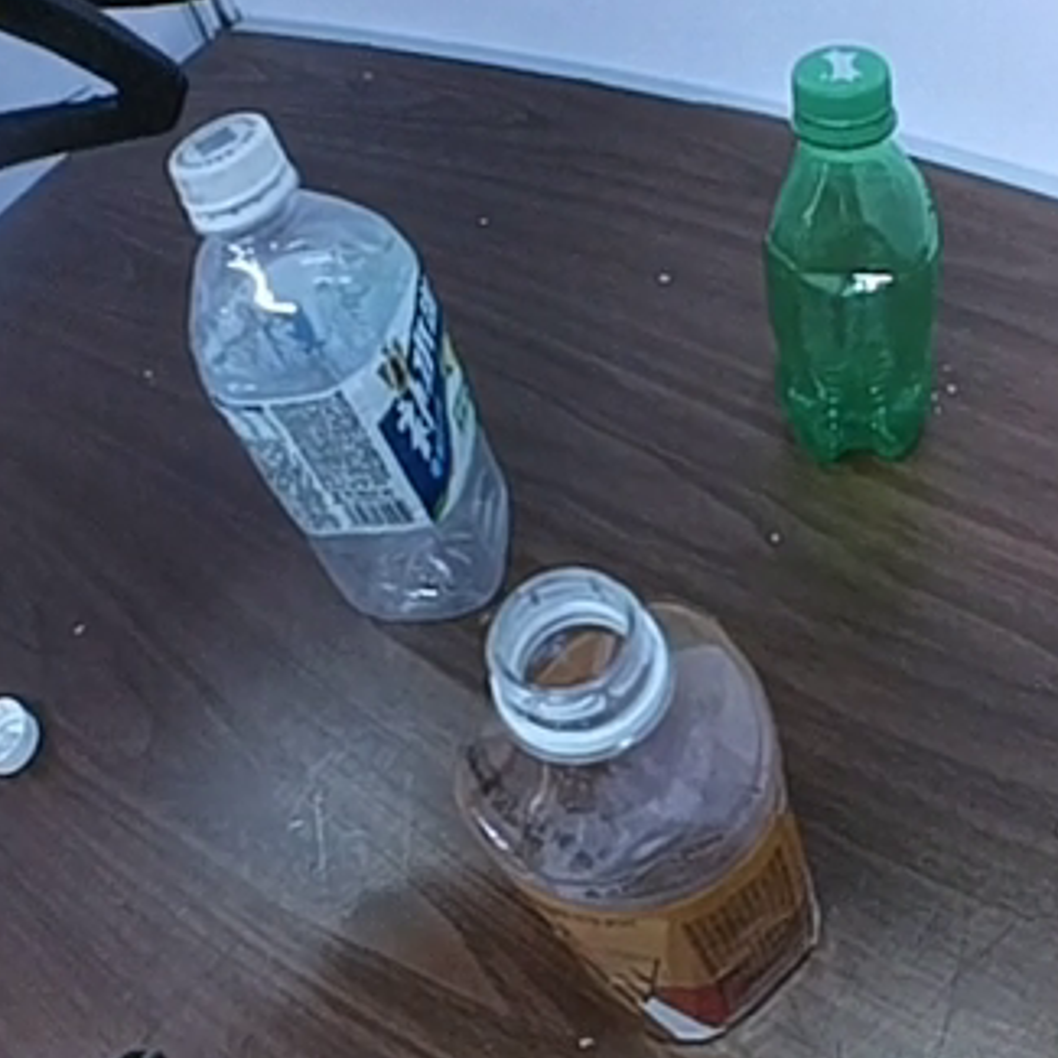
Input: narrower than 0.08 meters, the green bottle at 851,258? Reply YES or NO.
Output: YES
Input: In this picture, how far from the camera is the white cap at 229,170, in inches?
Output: Maybe 10.2 inches.
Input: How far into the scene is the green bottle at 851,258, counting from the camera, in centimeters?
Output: 33.4 centimeters or so.
